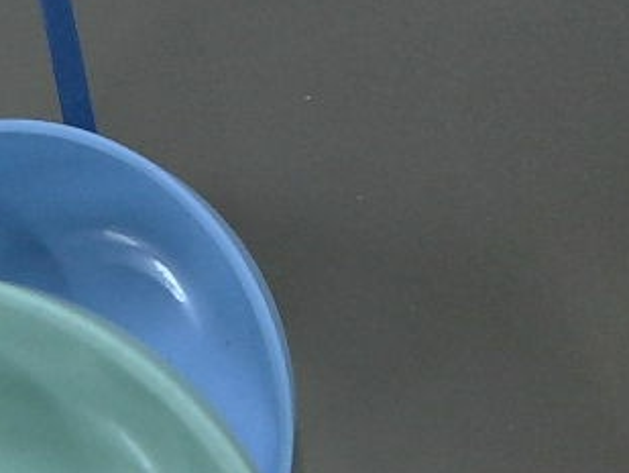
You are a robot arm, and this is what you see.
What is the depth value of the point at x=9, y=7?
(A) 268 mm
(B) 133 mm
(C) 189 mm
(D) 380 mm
(A)
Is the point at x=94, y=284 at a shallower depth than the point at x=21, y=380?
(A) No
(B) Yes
(A)
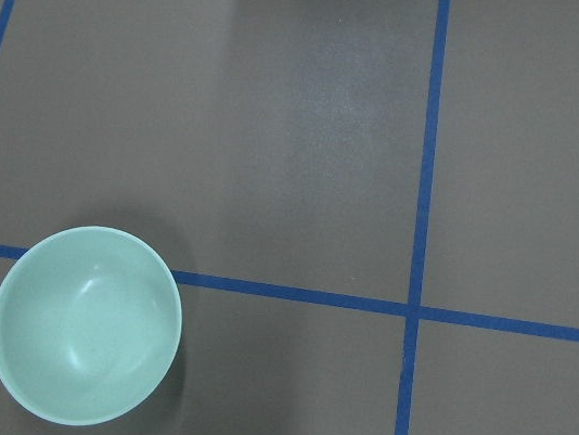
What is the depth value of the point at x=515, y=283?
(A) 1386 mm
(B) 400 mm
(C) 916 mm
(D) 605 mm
(B)
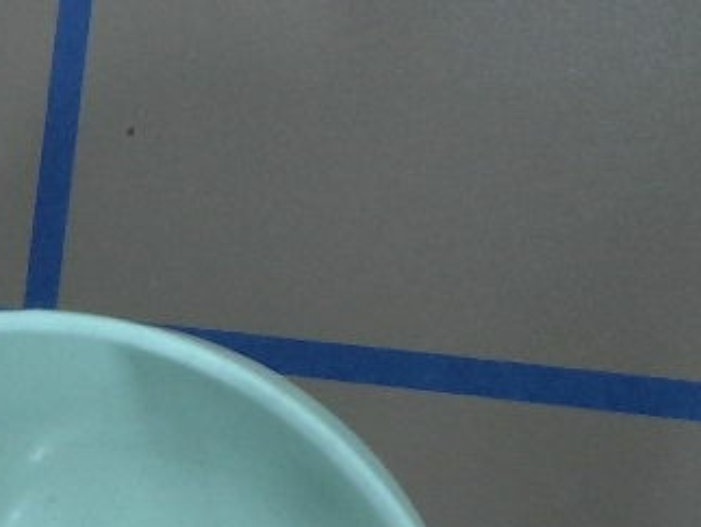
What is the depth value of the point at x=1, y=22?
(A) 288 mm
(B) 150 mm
(A)
